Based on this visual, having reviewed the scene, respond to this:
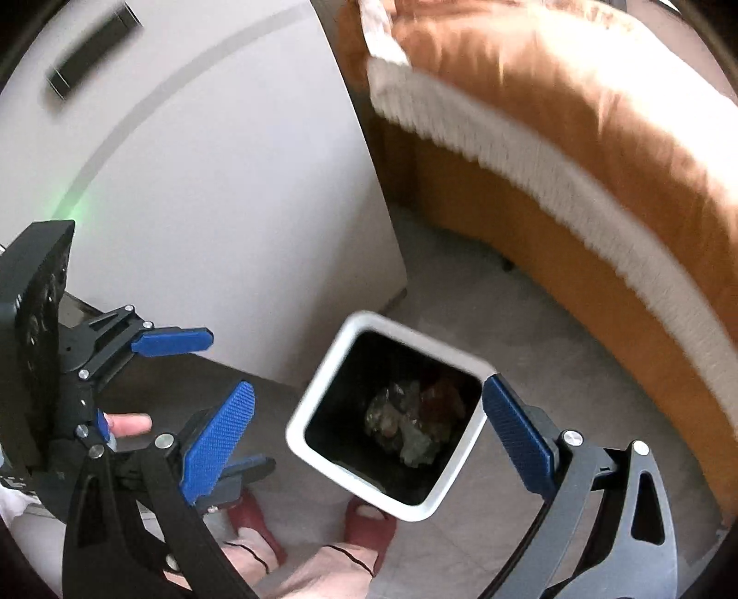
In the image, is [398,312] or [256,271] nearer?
[256,271]

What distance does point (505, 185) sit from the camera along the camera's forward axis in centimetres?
34.4

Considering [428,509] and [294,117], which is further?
[428,509]

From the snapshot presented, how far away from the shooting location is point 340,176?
0.296 m

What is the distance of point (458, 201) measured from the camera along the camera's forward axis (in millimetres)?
477

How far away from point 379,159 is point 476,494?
2.438 feet

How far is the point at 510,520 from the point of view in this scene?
1.330 ft

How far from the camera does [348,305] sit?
1.623ft

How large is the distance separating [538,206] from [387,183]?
402 mm

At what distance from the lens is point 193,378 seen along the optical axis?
720 millimetres

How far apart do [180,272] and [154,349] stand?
0.379ft

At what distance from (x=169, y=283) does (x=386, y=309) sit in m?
0.499

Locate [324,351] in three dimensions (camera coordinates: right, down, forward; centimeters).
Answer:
(-8.3, 9.7, 55.2)

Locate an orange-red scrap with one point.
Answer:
(410,424)

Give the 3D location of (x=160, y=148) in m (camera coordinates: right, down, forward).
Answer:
(-0.155, -0.116, 0.147)

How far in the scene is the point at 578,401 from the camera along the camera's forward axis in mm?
468

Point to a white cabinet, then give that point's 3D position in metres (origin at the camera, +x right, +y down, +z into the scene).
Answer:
(208, 184), at (-0.135, -0.100, 0.199)

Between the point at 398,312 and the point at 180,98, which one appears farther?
the point at 398,312

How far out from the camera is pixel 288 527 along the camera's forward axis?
1.667ft
